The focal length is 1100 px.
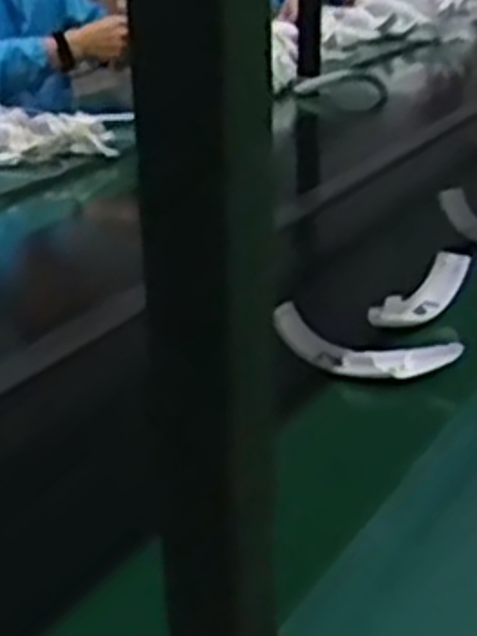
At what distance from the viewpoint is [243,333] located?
0.476 m

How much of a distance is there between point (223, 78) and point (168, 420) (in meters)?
0.158

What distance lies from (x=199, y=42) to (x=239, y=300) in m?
0.107

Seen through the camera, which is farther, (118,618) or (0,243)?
(0,243)

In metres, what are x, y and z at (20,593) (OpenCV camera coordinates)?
(-0.116, 0.146, 0.572)

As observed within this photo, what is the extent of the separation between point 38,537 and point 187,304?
0.581ft

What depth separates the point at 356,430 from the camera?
1.083 metres

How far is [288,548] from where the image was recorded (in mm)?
1109

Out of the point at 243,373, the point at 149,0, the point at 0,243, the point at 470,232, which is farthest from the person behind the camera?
the point at 0,243

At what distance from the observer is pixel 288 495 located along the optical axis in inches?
43.32

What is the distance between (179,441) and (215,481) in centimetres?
2.5

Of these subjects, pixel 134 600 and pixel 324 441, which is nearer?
pixel 134 600

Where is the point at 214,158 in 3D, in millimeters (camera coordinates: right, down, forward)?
(-9, -60, 429)

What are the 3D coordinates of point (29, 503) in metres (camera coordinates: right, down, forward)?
(-0.107, 0.095, 0.559)

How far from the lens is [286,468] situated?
3.591 ft

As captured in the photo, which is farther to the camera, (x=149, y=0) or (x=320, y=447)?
(x=320, y=447)

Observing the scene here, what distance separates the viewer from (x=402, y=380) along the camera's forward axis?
1.053 meters

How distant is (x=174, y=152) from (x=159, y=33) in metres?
0.043

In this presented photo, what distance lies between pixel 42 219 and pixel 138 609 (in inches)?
68.14

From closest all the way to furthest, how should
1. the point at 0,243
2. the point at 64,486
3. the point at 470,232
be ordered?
1. the point at 64,486
2. the point at 470,232
3. the point at 0,243

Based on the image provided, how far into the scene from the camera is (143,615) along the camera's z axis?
55.1cm

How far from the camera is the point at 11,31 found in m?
2.314

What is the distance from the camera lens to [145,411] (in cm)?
50.3
